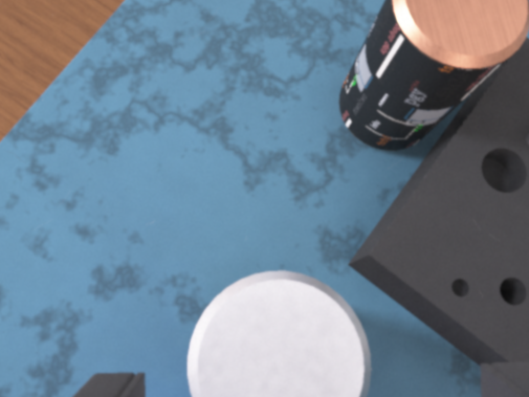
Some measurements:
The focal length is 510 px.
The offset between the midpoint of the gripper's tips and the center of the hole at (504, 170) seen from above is 17 cm.
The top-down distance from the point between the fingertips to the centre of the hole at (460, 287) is 11 cm.
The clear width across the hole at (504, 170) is 3 cm.
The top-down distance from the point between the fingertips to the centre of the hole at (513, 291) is 14 cm.
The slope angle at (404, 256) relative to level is 0 degrees.
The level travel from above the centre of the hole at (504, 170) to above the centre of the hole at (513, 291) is 7 cm.
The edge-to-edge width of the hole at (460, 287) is 1 cm.
